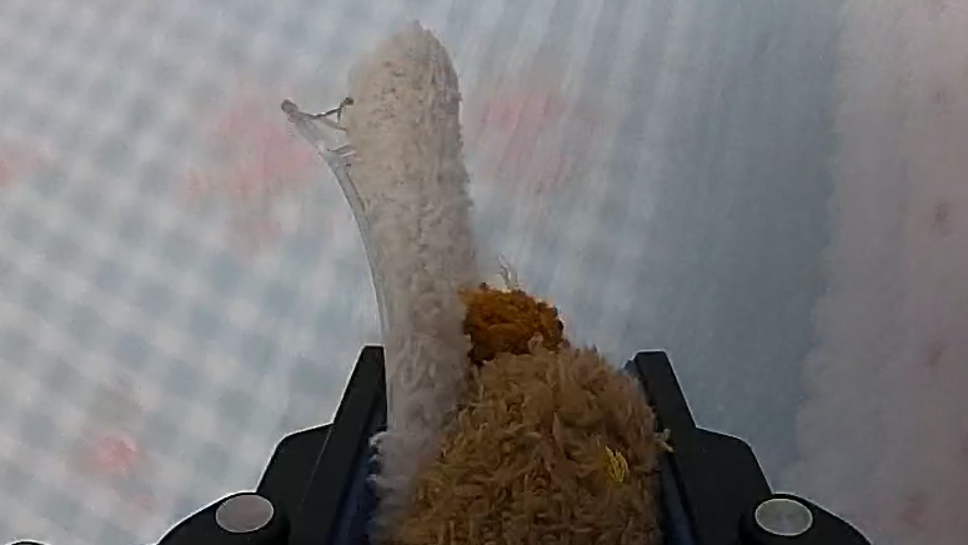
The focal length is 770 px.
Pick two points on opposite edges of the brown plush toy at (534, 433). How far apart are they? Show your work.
True size ~ 3.6 cm
Opposite edges: (377, 447), (653, 423)
Size in pixels = sqrt((653 - 377)**2 + (447 - 423)**2) = 277 px
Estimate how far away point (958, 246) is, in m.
0.259
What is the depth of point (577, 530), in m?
0.086
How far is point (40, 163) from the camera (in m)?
0.208
